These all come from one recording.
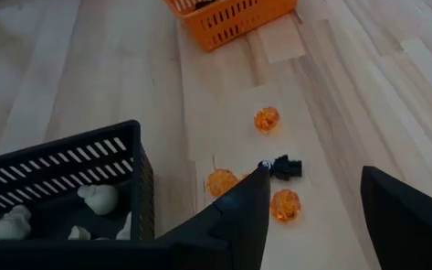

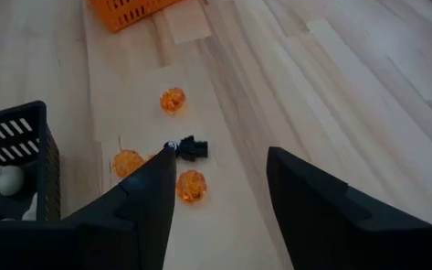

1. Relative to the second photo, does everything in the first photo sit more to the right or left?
right
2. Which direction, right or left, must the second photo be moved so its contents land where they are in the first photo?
right
